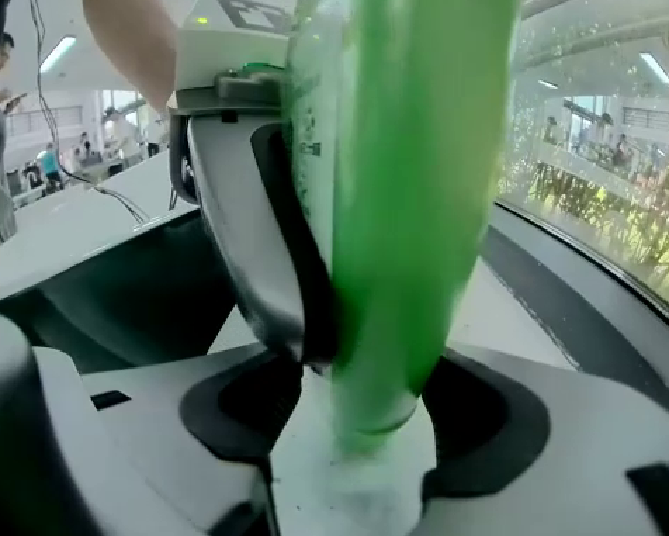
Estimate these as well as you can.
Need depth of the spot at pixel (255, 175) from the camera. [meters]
approx. 0.063 m

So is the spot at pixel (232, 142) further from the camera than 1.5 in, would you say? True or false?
true

